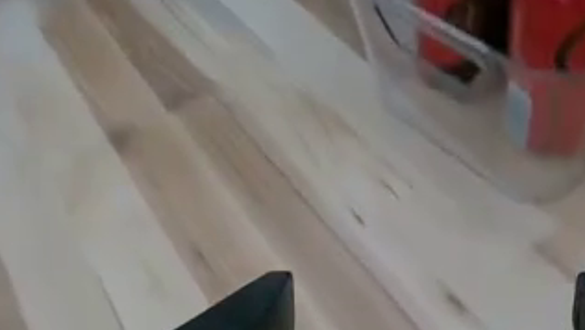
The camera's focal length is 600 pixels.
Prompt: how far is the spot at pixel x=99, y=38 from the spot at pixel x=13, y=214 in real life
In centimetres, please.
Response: 17.1 centimetres

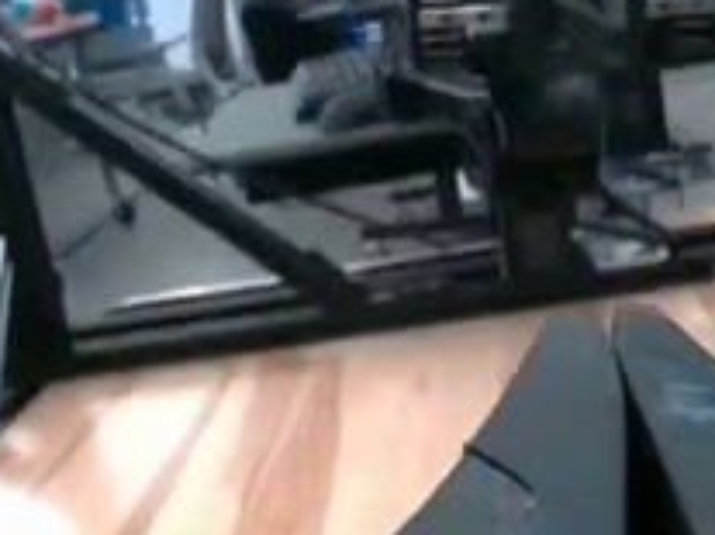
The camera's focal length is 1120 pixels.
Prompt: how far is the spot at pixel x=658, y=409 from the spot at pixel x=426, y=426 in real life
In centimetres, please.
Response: 55.2 centimetres

